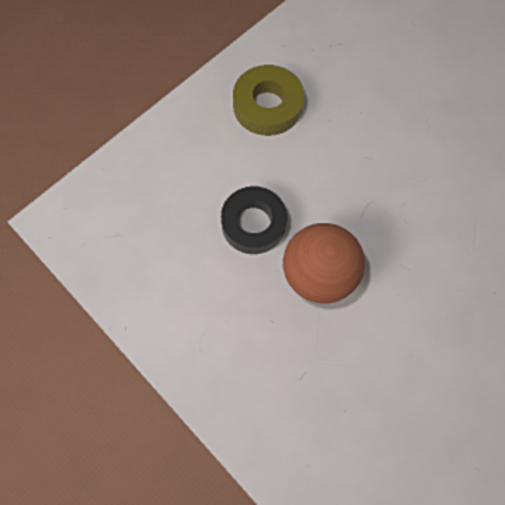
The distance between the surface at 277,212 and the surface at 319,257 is 8 cm.
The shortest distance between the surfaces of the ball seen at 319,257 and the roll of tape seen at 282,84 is 11 cm.
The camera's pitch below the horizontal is 72 degrees.
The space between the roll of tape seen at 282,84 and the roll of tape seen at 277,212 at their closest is 7 cm.
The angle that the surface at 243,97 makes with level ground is 0 degrees.
